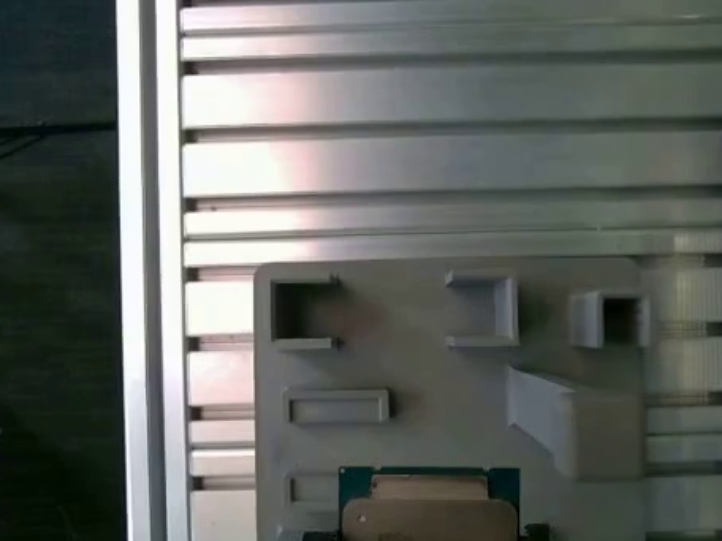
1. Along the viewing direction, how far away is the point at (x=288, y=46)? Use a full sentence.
The depth of the point at (x=288, y=46) is 37.4 centimetres.
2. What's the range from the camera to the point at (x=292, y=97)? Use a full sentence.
The distance from the camera to the point at (x=292, y=97) is 37.1 centimetres.
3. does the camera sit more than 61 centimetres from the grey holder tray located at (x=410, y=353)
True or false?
false
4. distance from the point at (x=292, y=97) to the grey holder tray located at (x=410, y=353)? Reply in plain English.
Straight-line distance, the point at (x=292, y=97) to the grey holder tray located at (x=410, y=353): 16.2 centimetres.
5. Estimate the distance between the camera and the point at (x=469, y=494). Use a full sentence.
The point at (x=469, y=494) sits 15.2 centimetres from the camera.
